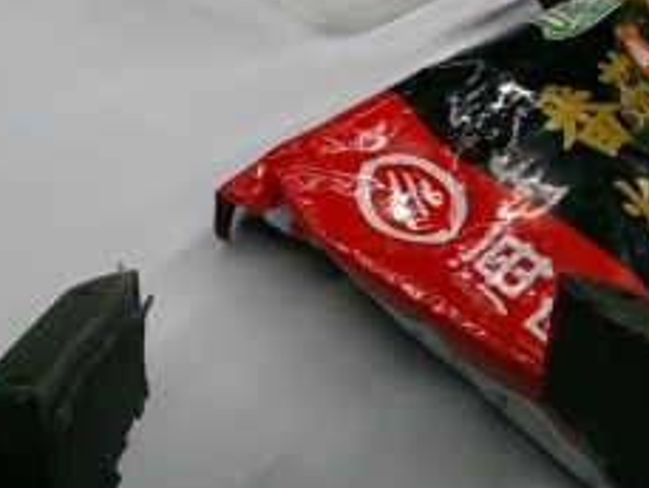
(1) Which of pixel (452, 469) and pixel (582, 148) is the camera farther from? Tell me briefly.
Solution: Looks like pixel (582, 148).
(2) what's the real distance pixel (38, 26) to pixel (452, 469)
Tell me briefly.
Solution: Somewhere around 0.240 m.
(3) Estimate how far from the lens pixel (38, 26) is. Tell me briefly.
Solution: Pixel (38, 26) sits about 0.257 m away.
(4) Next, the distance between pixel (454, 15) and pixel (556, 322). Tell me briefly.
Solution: Estimated: 0.200 m.
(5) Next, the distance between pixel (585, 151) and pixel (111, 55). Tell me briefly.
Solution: I get 0.180 m.
